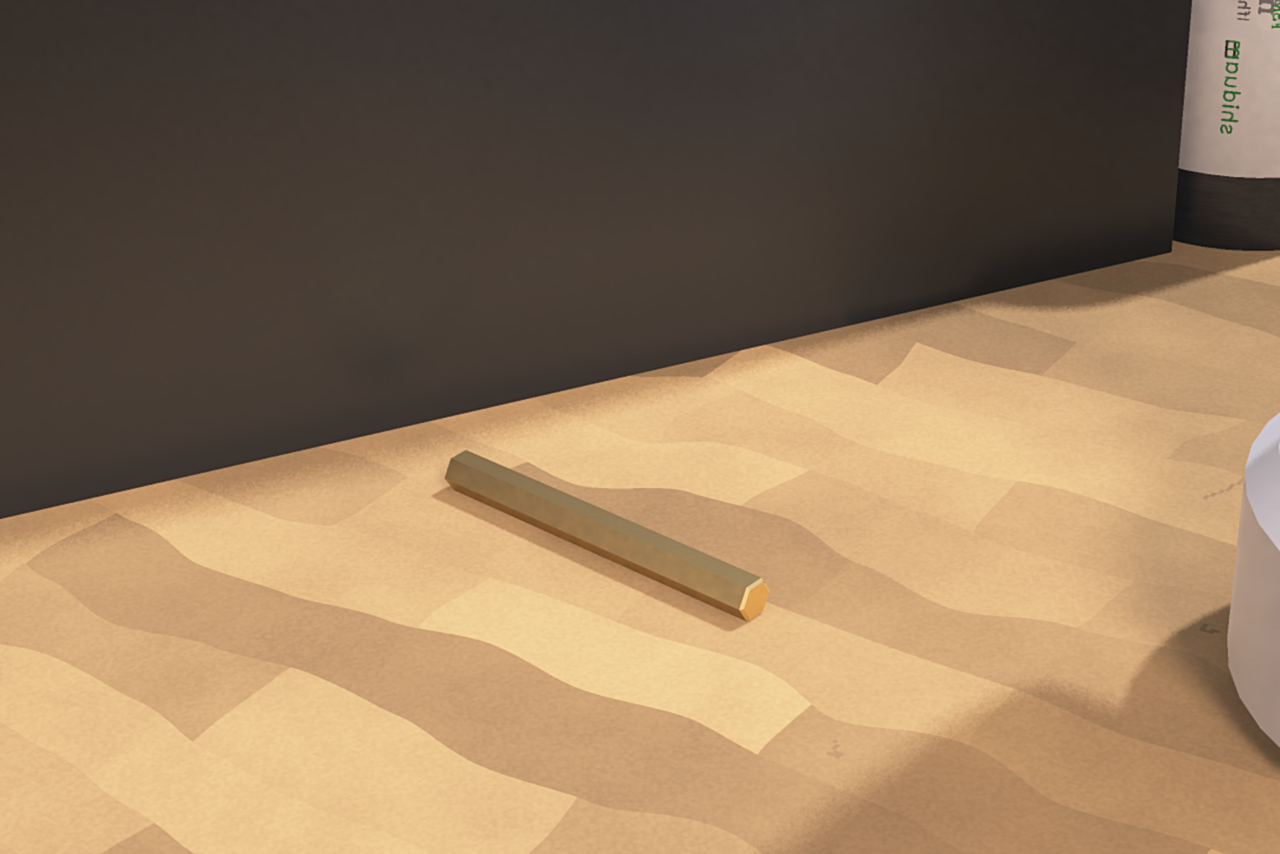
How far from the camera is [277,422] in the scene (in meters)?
0.38

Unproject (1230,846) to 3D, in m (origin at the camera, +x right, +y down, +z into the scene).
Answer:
(0.073, 0.052, 0.290)

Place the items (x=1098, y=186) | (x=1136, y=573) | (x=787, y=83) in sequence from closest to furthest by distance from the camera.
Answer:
(x=1136, y=573) → (x=787, y=83) → (x=1098, y=186)

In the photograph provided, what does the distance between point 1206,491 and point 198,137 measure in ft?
0.54

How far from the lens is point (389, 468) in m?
0.38

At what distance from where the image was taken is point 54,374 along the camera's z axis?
1.194 ft

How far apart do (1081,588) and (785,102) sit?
0.336 ft

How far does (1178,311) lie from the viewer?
1.382ft

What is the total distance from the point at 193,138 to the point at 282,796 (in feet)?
0.35

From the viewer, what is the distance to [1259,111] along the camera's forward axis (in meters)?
0.43

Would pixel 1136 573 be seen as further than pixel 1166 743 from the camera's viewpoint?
Yes

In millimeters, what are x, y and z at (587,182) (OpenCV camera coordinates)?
(-9, -40, 387)

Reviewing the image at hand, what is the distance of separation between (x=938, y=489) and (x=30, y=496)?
14.4 centimetres

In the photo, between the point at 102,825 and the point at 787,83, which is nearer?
the point at 102,825

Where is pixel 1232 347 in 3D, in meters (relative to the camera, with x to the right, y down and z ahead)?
(0.103, -0.014, 0.408)

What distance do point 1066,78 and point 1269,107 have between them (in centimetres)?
4.1

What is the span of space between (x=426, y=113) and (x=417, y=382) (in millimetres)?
47

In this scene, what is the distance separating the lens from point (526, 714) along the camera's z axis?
0.32m

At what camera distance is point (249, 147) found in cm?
36.0

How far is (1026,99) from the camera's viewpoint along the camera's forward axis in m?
0.41

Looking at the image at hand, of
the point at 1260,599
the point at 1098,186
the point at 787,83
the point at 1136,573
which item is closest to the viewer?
the point at 1260,599

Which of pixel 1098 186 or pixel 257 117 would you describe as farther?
pixel 1098 186

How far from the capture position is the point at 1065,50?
1.356 ft
